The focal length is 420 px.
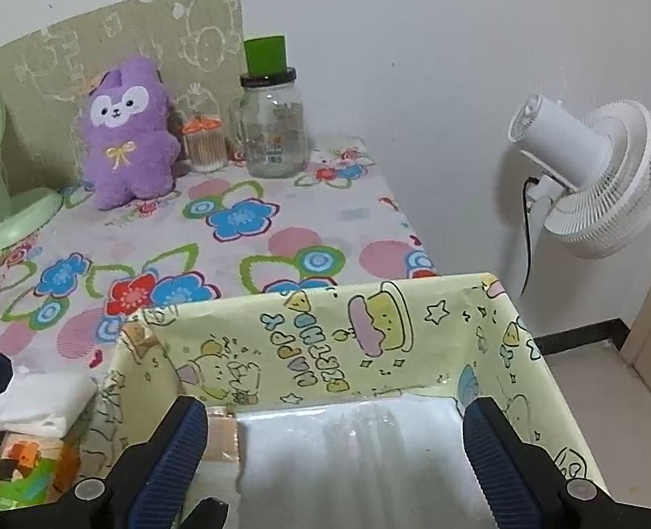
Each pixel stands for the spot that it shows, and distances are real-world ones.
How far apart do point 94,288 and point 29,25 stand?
18.92 inches

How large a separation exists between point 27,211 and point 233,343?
519 millimetres

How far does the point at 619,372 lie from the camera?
107.3 cm

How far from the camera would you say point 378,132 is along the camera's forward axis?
0.683 m

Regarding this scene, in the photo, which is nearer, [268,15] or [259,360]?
[259,360]

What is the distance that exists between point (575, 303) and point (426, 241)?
0.540 metres

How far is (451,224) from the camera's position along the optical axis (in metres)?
0.810

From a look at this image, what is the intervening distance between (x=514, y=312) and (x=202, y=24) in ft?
1.941

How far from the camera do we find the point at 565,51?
2.017 feet

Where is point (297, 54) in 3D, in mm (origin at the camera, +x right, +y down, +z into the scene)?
(-44, -323, 595)

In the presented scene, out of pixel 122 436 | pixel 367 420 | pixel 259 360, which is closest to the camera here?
pixel 122 436

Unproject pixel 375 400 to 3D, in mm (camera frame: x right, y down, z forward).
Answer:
(31, 83, 248)

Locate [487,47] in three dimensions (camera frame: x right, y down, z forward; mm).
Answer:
(270, -370, 611)

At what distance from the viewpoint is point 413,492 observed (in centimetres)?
20.7

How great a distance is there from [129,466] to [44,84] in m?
0.707

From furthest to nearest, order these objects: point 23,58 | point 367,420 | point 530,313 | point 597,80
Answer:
point 530,313 → point 597,80 → point 23,58 → point 367,420

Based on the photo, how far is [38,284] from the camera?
1.335 ft

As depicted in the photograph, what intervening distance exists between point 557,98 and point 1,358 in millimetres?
858

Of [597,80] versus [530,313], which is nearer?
[597,80]

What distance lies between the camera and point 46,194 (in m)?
0.565

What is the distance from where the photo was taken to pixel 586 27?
585 millimetres

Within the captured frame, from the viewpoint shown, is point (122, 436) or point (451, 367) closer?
point (122, 436)

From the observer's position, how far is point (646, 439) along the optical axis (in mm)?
875
